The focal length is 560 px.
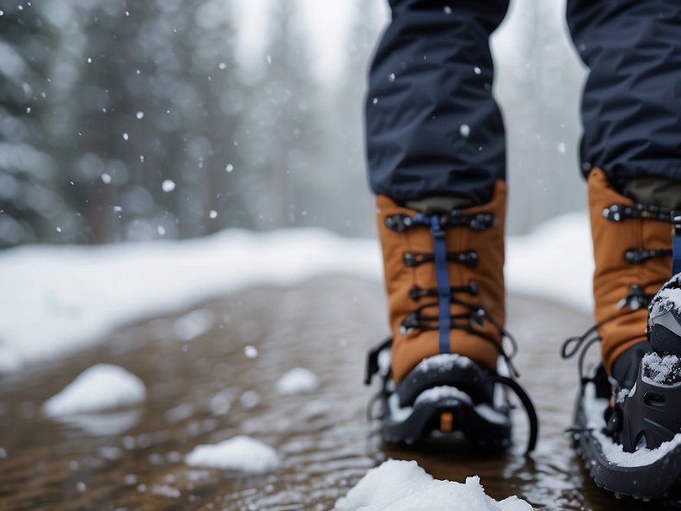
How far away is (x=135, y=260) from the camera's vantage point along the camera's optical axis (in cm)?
1039

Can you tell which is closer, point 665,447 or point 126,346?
point 665,447

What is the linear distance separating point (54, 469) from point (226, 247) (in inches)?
551

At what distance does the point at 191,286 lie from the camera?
347 inches

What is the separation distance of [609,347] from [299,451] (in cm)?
80

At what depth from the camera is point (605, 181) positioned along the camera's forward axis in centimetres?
107

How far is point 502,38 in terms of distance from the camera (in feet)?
94.4

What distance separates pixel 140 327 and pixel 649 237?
490 centimetres

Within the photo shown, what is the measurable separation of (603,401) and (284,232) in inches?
932

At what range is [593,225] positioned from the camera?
1117mm

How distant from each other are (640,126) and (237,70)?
1000 inches

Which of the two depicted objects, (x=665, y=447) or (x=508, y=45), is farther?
(x=508, y=45)

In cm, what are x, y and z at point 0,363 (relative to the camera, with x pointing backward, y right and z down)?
(-347, -194, 63)

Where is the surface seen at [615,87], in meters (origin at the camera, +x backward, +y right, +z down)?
(-1.07, 0.55, -0.34)

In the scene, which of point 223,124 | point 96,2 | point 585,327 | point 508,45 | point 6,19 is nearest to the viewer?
point 585,327

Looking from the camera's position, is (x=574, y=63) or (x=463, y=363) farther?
(x=574, y=63)

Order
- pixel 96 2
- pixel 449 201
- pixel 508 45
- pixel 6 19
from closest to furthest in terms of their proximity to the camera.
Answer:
pixel 449 201, pixel 6 19, pixel 96 2, pixel 508 45

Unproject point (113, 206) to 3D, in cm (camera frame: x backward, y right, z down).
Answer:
(-1933, -733, -160)

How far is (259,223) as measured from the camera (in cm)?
2977

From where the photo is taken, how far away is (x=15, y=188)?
525 inches

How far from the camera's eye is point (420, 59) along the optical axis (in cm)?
133

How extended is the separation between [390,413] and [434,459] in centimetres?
15

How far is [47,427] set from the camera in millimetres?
2035
